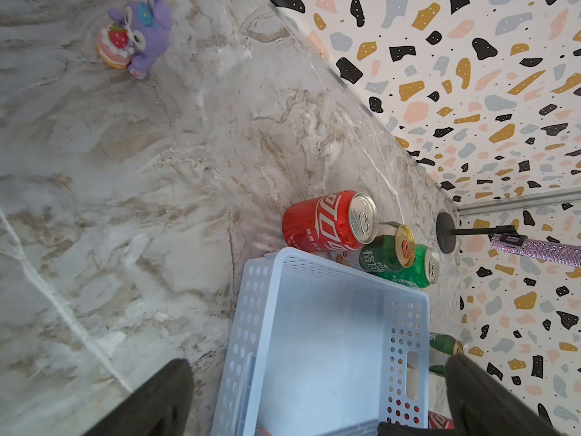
**Okay, and how long is the red can at x=328, y=223 (meters)? Round it.**
0.12

**Determine the physical width of the red can at x=328, y=223. Measure in meters. Round it.**
0.06

**Distance of the red can at x=328, y=223 relative to the bright green can at x=420, y=275 (meters)? Round it.**
0.19

